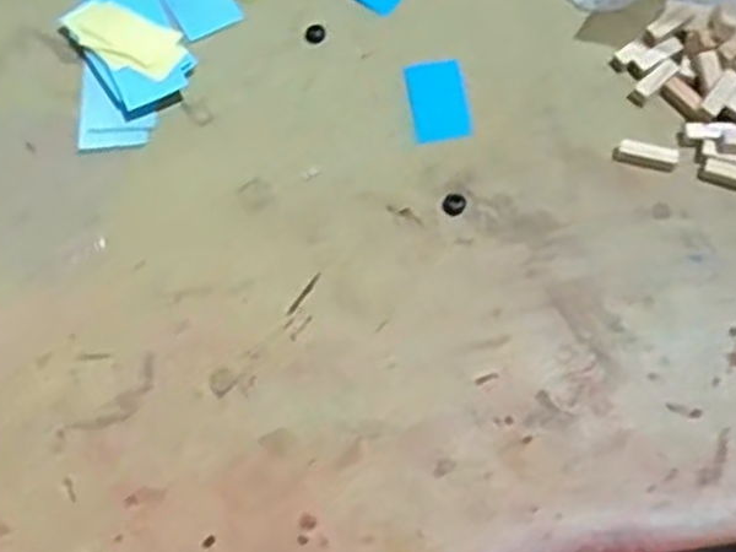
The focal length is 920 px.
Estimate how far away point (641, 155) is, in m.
0.407
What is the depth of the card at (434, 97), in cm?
43.6
